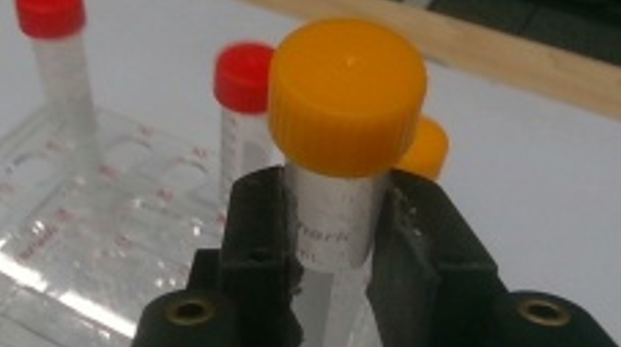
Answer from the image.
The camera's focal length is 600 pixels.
Which way must the orange cap seen at (348, 72) move to reach the red cap seen at (50, 1), left or right?
Answer: Left.
Does sliding the red cap seen at (50, 1) across to the orange cap seen at (348, 72) bring it closer to the camera or take it farther from the camera?
Answer: Closer.
is the orange cap seen at (348, 72) less than 30 millimetres across
Answer: Yes.
Compared to the red cap seen at (50, 1), which way vertically is the orange cap seen at (348, 72) in the image, down or up?
Answer: Down.
